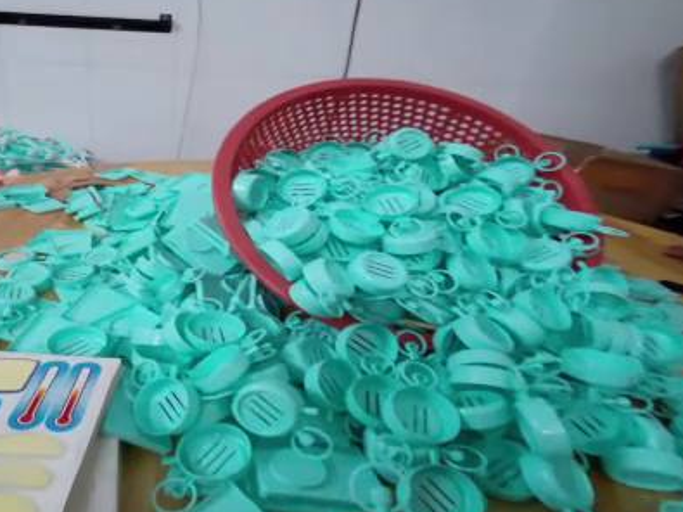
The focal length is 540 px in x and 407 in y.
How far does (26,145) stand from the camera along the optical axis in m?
1.195

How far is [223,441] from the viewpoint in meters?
0.369

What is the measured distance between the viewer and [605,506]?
17.07 inches

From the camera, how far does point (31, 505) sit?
261mm

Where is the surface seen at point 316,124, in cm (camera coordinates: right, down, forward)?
(-3.1, -20.3, 62.2)

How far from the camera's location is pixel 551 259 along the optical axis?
21.54 inches

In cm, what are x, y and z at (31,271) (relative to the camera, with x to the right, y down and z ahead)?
(-33.8, 2.4, 54.0)

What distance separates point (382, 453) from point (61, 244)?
478 millimetres

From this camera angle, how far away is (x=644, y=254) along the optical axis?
3.281 ft

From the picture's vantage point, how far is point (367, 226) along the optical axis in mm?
492

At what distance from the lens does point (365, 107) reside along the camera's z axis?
2.075 feet

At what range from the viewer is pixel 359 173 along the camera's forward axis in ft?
1.820

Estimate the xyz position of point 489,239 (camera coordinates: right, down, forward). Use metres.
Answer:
(0.129, -0.023, 0.544)

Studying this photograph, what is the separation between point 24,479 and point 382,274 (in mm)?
309
